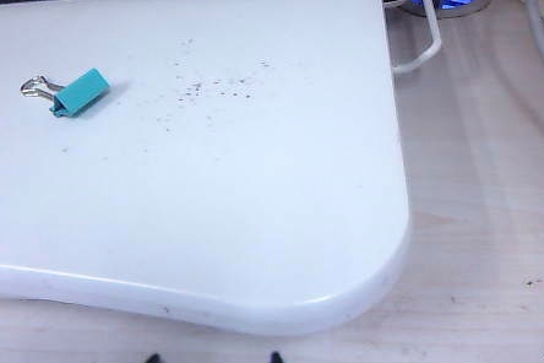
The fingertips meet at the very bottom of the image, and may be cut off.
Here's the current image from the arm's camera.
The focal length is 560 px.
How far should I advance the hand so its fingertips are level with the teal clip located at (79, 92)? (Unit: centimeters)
17.6 cm
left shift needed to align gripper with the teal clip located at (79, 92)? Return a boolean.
true
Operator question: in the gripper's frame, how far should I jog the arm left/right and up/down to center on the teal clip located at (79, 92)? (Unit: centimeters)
8.7 cm to the left, then 3.7 cm down
